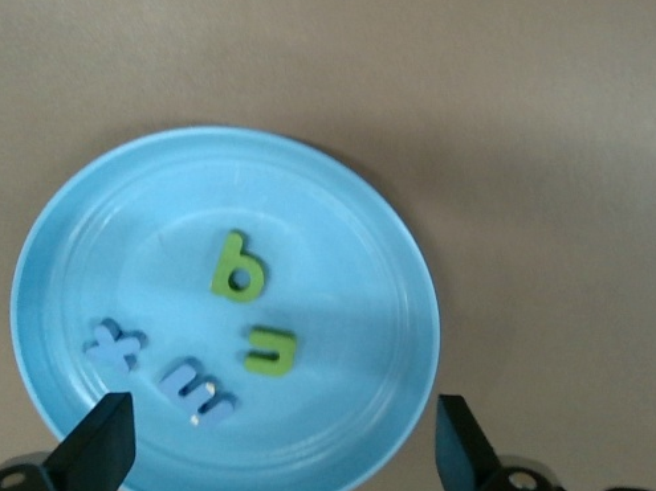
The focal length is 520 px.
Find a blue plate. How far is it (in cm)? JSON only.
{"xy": [381, 236], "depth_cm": 23.6}
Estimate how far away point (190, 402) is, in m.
0.265
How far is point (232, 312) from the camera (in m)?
0.258
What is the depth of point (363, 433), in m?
0.261
